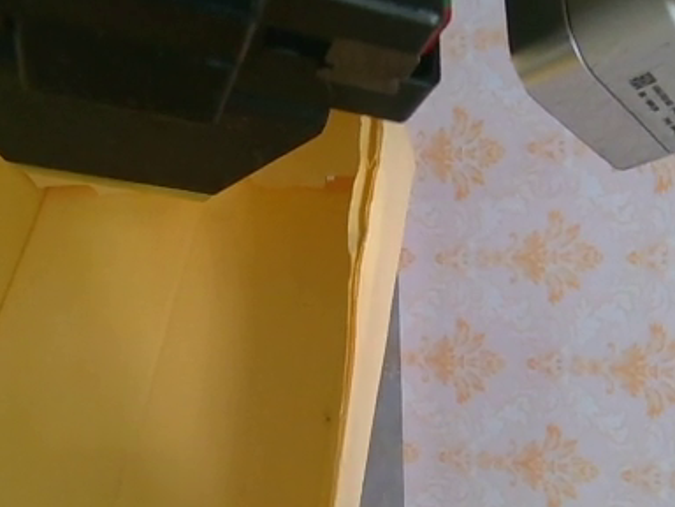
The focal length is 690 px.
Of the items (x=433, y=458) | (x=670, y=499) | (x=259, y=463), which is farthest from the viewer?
(x=433, y=458)

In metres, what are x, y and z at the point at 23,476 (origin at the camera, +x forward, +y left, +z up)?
(0.142, 0.067, -0.047)

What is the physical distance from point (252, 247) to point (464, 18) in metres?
0.357

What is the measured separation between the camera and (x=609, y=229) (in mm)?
436

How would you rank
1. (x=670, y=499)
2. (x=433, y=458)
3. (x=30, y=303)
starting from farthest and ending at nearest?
(x=433, y=458) > (x=670, y=499) > (x=30, y=303)

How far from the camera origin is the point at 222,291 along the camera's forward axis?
0.484 feet

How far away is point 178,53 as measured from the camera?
0.205ft

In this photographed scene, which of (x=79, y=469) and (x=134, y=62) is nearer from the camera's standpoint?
(x=134, y=62)

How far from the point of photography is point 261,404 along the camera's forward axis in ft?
0.450

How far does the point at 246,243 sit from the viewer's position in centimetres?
15.0

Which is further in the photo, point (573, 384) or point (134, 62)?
point (573, 384)

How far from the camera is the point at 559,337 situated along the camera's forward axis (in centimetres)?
45.2

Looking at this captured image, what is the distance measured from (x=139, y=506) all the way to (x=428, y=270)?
0.363m

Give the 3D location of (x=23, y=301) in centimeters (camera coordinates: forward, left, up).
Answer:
(15.7, 7.3, -1.1)

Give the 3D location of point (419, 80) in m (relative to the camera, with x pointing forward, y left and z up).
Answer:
(0.077, -0.009, 0.019)

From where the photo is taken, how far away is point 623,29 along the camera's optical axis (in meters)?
0.102

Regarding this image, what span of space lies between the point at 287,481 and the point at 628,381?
36.8cm

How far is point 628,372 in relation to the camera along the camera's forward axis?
0.438m

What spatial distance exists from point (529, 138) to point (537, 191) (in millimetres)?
34

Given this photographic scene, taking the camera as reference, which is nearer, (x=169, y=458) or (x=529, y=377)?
(x=169, y=458)

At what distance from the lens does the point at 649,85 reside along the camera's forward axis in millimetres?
112

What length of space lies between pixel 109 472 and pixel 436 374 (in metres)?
0.369

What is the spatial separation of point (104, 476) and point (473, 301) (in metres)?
0.363
